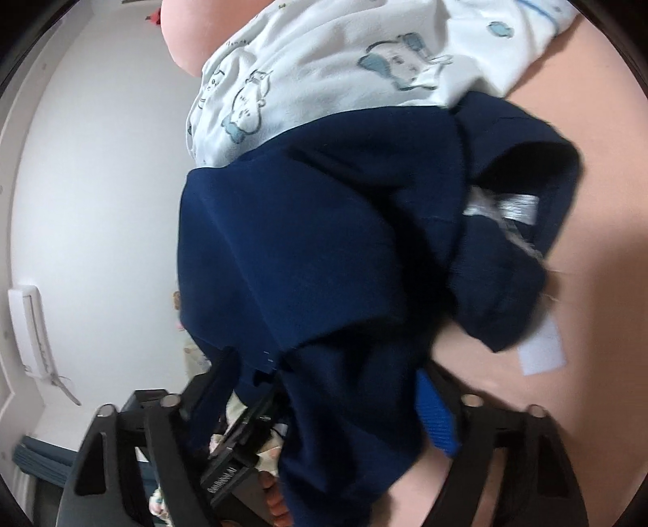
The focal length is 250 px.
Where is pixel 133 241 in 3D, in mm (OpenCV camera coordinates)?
(-1106, -223, 1124)

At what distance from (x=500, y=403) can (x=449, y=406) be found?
2.7 centimetres

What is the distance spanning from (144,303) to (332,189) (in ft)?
5.260

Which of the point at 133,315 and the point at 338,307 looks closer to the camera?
the point at 338,307

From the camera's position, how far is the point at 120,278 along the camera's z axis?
1.121 meters

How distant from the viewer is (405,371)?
8.9 cm

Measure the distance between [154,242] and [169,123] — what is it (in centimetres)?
73.5

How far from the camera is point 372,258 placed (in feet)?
0.263

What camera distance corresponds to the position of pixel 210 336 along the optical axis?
0.135 meters

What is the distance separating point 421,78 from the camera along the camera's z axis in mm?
69

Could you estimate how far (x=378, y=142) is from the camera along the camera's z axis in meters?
0.082

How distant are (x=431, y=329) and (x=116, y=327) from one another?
1744mm

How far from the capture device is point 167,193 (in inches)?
46.05

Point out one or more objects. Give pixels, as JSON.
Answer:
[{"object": "white label", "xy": [543, 348]}]

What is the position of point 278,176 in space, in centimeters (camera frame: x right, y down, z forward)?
(-1.8, -4.1, 9.2)

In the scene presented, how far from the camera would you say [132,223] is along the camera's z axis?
3.608ft

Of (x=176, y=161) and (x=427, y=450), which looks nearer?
(x=427, y=450)

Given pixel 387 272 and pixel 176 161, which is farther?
pixel 176 161
